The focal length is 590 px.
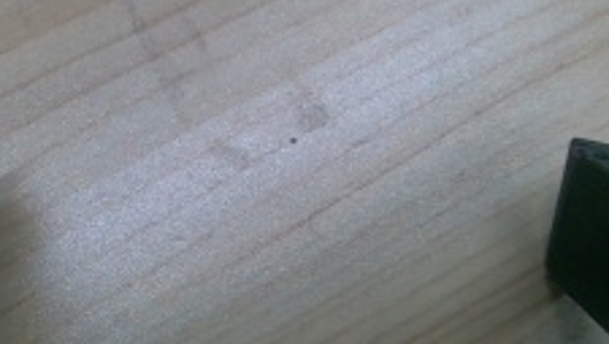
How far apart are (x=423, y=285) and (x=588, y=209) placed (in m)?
0.028

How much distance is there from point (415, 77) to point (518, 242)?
33 mm

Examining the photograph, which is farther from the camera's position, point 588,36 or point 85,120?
point 588,36

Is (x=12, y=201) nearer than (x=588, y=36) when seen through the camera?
Yes

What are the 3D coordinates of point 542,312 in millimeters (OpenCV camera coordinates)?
(38, 23, 106)

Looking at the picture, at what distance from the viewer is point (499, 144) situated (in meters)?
0.112

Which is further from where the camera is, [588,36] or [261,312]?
[588,36]

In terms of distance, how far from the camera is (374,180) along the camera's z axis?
10.6cm

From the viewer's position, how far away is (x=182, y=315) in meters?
0.095

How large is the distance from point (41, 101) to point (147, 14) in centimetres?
2.6

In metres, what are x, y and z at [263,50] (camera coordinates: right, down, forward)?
(-0.008, -0.023, 0.108)

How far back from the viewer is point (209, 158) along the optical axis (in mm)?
102

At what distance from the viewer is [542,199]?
0.111 metres

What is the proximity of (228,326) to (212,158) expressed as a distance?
0.092 feet

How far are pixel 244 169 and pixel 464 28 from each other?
0.165ft

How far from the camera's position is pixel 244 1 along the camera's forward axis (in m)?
0.110

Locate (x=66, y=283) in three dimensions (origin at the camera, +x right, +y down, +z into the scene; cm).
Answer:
(-3.9, 1.8, 9.3)

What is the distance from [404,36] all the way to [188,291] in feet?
0.201

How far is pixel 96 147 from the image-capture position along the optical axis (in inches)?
3.89

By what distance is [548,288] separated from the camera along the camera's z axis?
4.21 inches

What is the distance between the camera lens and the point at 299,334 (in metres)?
0.098
